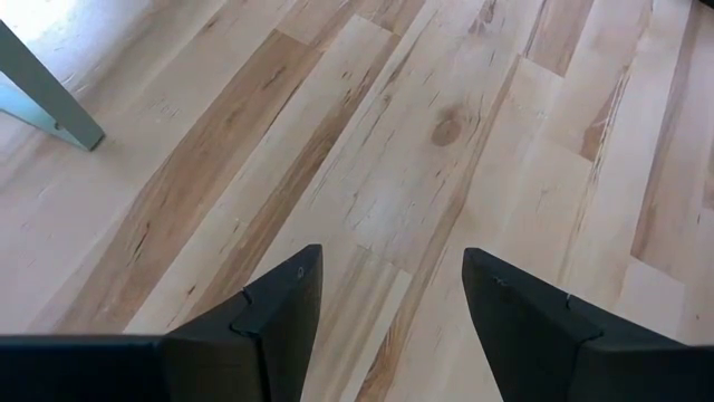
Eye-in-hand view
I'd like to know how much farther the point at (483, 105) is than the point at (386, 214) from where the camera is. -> roughly 4 cm
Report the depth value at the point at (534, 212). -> roughly 26 cm
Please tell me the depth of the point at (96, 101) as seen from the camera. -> roughly 24 cm
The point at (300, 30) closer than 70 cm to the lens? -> yep
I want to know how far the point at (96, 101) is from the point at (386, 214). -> roughly 21 cm
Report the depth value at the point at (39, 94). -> roughly 18 cm
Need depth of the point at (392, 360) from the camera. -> roughly 21 cm
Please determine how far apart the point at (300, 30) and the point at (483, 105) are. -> roughly 15 cm
